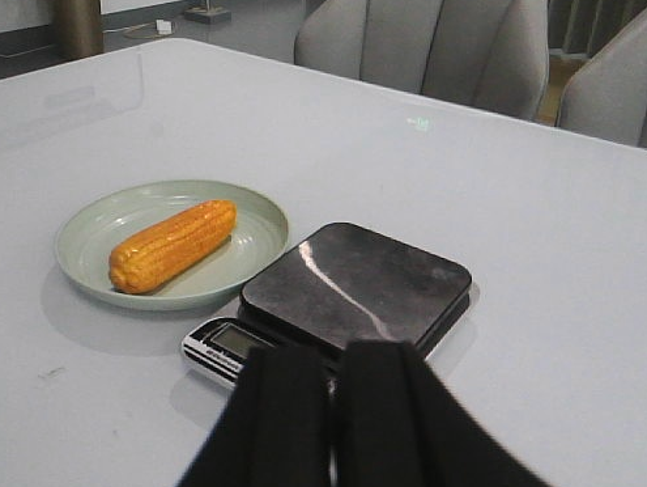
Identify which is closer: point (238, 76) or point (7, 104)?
point (7, 104)

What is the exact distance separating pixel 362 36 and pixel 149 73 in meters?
0.449

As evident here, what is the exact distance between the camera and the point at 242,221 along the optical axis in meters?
0.611

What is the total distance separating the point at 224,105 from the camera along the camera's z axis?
0.905 metres

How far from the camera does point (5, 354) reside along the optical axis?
0.461 meters

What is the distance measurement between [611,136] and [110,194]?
816 mm

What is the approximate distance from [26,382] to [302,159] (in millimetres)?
414

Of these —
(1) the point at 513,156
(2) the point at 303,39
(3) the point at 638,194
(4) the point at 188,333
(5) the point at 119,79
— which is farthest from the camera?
(2) the point at 303,39

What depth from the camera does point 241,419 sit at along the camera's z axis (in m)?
0.092

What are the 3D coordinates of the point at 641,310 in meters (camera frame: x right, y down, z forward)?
(0.259, 0.054, 0.534)

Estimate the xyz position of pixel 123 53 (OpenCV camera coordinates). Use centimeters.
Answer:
(-34.5, -32.8, 109.9)

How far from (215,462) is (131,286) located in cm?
43.2

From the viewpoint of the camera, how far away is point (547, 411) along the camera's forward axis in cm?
43.6

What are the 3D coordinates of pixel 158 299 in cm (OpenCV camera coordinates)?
(-12.0, 4.0, 47.1)

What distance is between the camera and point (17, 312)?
0.501 meters

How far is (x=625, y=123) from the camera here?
105.0 centimetres

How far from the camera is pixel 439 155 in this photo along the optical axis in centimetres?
78.7

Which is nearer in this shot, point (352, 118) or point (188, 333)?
point (188, 333)

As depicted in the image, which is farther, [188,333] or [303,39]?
[303,39]

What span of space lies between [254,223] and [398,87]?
75.8cm

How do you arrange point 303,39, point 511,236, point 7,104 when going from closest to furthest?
point 511,236
point 7,104
point 303,39

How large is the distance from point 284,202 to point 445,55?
2.269ft

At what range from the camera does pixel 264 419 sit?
0.091 metres
